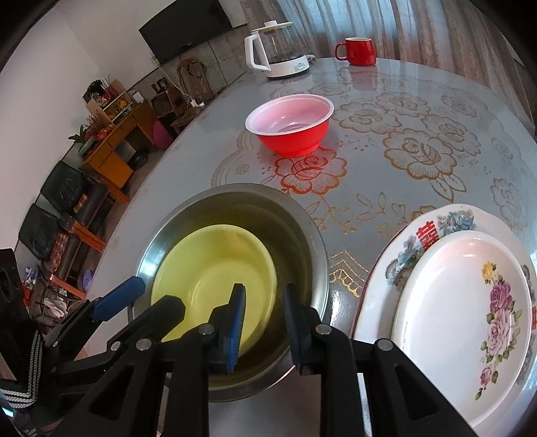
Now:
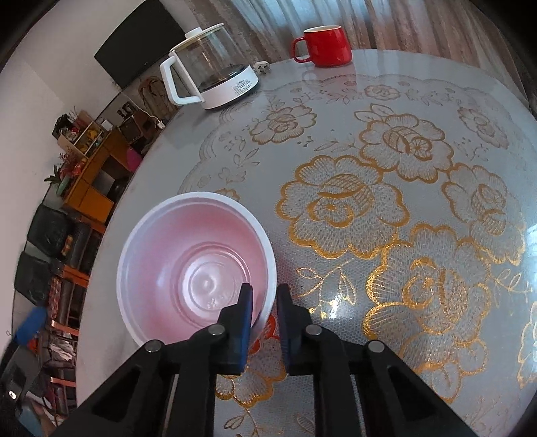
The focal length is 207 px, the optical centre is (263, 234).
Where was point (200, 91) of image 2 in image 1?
[269, 63]
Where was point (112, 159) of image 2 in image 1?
[138, 130]
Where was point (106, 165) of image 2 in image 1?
[131, 135]
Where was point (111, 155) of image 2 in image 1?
[138, 125]
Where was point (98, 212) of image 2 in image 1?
[117, 177]
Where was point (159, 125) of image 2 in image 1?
[192, 103]
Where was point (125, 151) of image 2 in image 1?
[152, 124]
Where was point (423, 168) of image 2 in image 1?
[410, 112]
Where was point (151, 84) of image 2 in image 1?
[191, 64]
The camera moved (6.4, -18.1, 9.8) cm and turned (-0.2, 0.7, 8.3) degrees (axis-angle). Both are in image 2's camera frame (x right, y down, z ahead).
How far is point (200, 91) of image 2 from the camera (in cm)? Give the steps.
In image 1: (269, 63)
Lens distortion: too large to triangulate
Depth by eye: about 31.4 cm
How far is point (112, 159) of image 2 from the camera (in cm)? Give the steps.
In image 1: (138, 130)
Lens distortion: too large to triangulate
Depth by eye: about 206.8 cm
